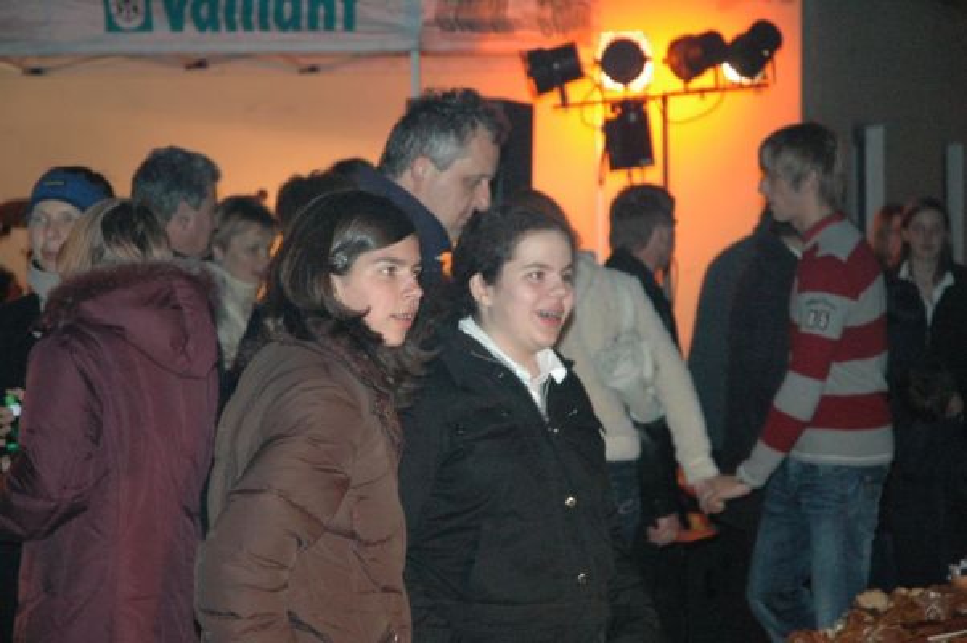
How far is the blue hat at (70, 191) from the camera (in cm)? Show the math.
Edges: (31, 191), (113, 194)
Physical size ~ 18.7 cm
Size in pixels = sqrt((113 - 31)**2 + (194 - 191)**2) = 82 px
Focal length ~ 2810 px
Distance = focal length * physical size / size in pixels = 2810 * 18.7 / 82 = 640.8 cm
